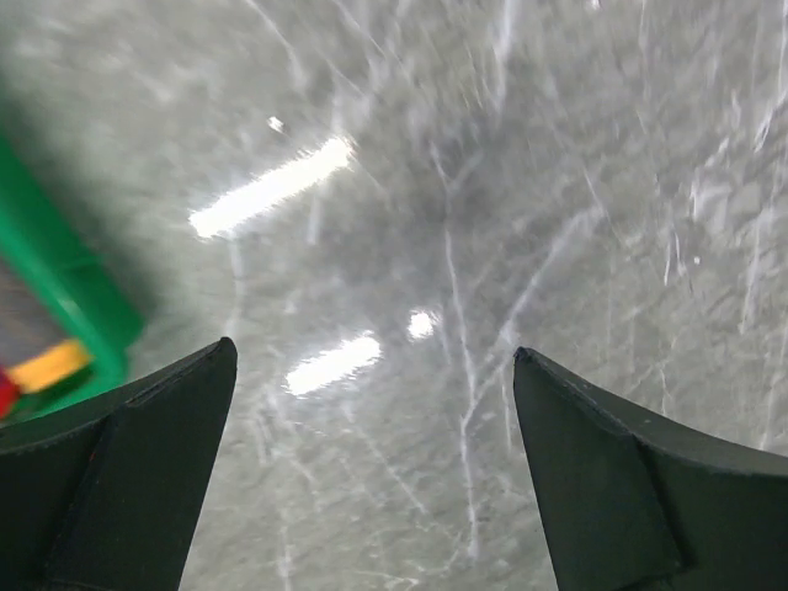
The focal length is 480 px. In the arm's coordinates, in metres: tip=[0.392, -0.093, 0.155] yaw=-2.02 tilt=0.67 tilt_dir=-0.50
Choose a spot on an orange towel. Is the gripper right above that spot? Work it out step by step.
Orange towel: pixel (49, 366)
Going straight down, the gripper lands at: (374, 280)
Offset right in the picture ≈ -0.158 m
Offset up in the picture ≈ -0.034 m
Picture right, in the arm's axes = (cos(yaw), sin(yaw)) = (cos(-2.02), sin(-2.02)) = (-0.434, -0.901)
Picture up, in the arm's axes = (-sin(yaw), cos(yaw)) = (0.901, -0.434)
Move = offset right × picture right + offset up × picture up = -0.158 × (-0.434, -0.901) + (-0.034) × (0.901, -0.434) = (0.038, 0.157) m
Goal = tip + move = (0.392, -0.093) + (0.038, 0.157) = (0.430, 0.064) m
Distance to move = √(0.038² + 0.157²) = 0.162 m
Lined up (within 0.02 m)? 0.162 ≥ 0.02, so no
